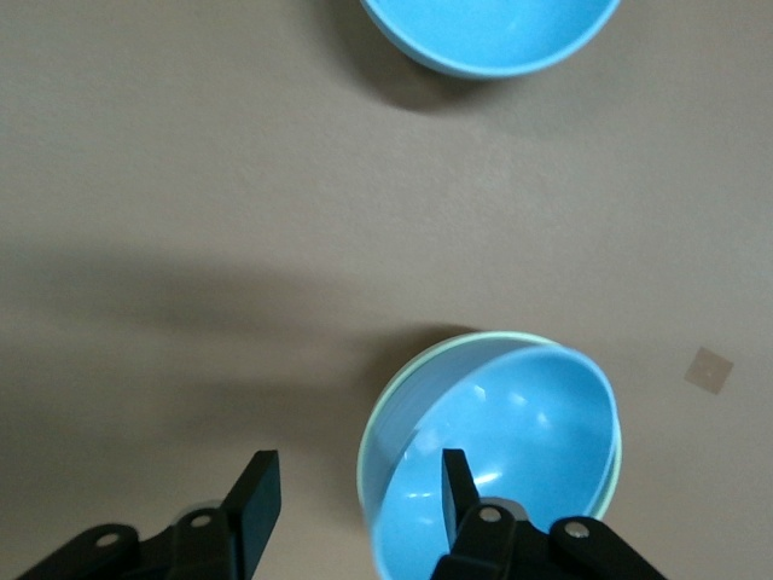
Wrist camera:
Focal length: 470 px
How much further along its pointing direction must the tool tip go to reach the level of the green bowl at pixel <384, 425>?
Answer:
That'd be 4.3 cm.
